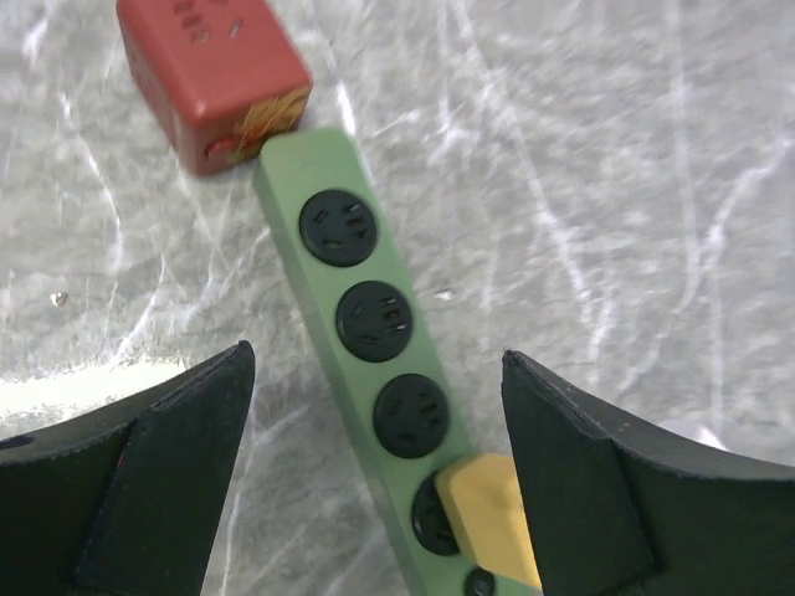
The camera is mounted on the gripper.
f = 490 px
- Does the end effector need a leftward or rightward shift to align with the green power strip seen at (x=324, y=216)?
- left
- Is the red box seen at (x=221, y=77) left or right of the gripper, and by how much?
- left 6.1 cm
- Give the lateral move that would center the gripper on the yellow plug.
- right 3.8 cm
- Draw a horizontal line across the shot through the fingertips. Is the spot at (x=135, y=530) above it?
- no
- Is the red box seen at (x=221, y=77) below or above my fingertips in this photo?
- above
